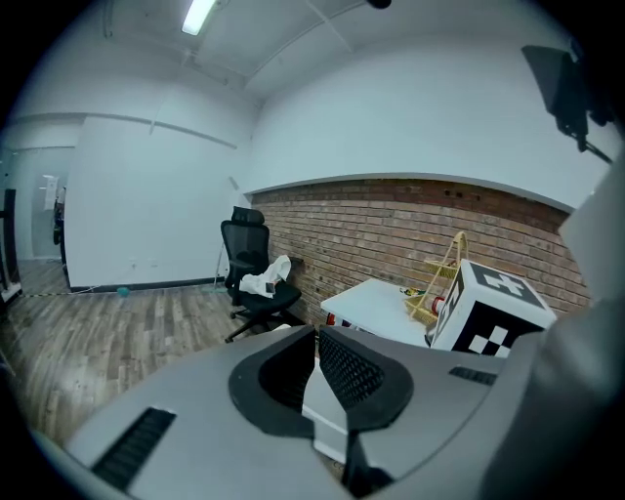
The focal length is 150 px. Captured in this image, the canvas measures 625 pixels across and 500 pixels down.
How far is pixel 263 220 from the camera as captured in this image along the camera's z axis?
1.398 meters

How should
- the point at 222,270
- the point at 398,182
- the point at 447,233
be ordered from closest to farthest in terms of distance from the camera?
the point at 447,233 < the point at 398,182 < the point at 222,270

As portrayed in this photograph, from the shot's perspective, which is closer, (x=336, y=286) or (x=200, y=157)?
(x=336, y=286)

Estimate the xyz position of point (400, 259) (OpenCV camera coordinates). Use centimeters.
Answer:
(53.0, 4.1, 85.0)

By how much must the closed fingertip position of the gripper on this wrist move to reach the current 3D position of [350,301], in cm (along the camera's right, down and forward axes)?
(13.4, 14.8, 47.9)

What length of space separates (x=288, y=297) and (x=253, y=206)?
146.6 cm

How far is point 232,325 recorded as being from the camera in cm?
122.4

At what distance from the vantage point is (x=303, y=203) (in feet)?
4.436

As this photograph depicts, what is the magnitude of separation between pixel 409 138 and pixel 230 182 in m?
2.145

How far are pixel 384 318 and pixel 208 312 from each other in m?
1.652

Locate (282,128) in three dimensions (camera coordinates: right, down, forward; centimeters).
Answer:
(-37.3, -140.3, 135.7)

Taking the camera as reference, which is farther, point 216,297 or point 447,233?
point 216,297

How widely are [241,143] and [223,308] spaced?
7.426 feet

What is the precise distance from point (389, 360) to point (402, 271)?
923 mm

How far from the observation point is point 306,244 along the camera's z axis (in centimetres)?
134.0

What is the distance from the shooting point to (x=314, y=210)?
4.158ft

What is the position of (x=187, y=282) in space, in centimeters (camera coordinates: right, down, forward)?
(-178.0, 41.5, 164.6)

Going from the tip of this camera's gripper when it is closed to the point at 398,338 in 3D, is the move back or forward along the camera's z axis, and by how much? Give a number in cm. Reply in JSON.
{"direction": "forward", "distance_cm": 24.3}

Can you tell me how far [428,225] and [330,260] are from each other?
73.1 cm

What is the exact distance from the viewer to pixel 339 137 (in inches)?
36.81

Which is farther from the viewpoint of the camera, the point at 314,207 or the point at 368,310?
the point at 314,207

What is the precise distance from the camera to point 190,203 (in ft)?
4.977

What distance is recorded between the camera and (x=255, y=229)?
53.19 inches

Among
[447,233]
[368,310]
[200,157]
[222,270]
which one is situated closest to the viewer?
[368,310]

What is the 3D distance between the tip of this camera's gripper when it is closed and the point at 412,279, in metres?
0.913

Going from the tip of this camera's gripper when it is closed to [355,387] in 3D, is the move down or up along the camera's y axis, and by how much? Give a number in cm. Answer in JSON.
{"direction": "down", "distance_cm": 2.7}

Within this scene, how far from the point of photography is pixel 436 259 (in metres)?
0.718
